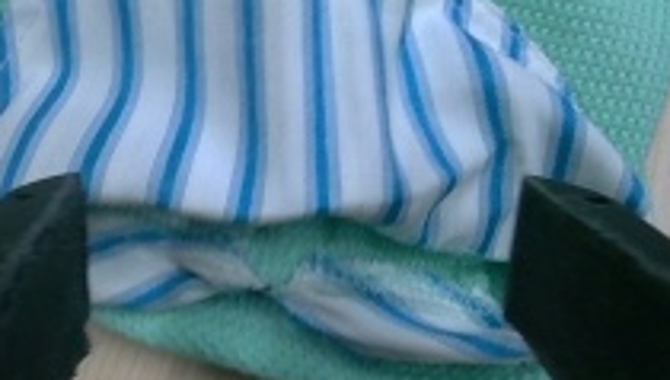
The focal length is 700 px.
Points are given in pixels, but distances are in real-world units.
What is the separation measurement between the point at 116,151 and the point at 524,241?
7.2 cm

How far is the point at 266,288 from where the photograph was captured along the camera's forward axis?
137 millimetres

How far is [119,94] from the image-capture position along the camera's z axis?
12.8 cm

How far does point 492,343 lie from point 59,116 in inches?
3.74

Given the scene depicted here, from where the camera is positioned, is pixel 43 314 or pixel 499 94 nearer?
pixel 43 314

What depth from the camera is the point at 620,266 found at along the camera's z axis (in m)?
0.083

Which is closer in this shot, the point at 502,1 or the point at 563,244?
the point at 563,244

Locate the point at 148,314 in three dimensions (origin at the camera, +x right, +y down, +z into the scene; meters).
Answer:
(-0.038, 0.025, 0.136)

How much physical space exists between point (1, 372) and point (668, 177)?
169mm

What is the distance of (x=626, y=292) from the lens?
82 millimetres

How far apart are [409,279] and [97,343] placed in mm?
65

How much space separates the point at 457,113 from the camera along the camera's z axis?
0.131 meters

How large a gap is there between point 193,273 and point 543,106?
0.073 metres

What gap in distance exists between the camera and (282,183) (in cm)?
12.4

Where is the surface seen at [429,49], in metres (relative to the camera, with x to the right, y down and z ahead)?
(0.017, -0.026, 0.131)

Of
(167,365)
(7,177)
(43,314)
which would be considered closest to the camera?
(43,314)

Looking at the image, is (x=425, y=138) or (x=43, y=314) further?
(x=425, y=138)

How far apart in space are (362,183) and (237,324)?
0.039 m

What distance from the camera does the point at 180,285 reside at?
134 millimetres

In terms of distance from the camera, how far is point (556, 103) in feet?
0.435

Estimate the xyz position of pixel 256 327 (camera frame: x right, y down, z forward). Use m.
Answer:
(-0.016, 0.027, 0.137)

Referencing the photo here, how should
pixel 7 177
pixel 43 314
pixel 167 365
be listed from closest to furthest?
pixel 43 314 → pixel 7 177 → pixel 167 365

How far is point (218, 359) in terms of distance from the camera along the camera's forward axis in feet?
0.442
